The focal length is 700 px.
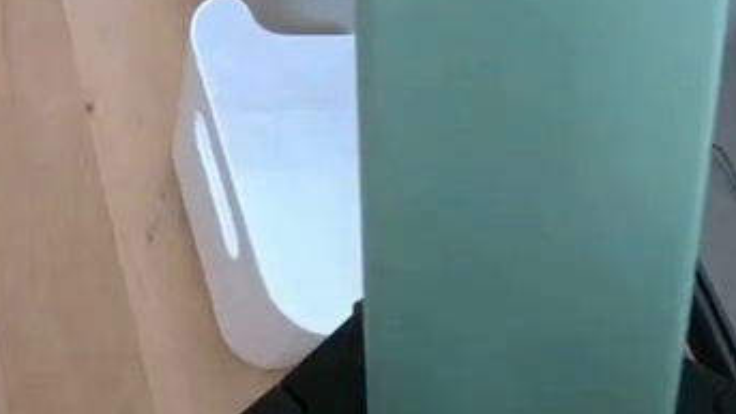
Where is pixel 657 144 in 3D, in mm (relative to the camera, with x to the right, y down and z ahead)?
(23, -5, 54)

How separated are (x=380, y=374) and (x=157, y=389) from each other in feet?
0.766

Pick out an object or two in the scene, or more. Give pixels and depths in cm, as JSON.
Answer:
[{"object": "pale-green stapler", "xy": [543, 138], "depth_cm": 5.4}]

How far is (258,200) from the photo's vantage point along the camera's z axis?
0.324 metres

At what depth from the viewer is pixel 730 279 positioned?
70.79 inches

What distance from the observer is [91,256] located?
285 millimetres

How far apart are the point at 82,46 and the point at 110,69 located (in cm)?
1.7

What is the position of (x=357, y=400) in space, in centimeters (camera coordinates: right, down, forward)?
(-0.1, 2.0, 7.1)

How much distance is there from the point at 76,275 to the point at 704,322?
332 mm

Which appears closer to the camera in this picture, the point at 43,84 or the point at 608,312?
the point at 608,312

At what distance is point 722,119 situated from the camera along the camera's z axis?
6.953ft

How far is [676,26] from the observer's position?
0.169ft

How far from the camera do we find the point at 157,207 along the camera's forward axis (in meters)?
0.305

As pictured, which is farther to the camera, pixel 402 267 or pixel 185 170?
pixel 185 170

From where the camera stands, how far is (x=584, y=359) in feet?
0.194

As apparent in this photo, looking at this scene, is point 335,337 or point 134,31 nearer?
point 335,337

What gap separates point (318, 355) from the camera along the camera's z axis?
0.272ft

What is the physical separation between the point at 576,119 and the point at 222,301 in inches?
9.48
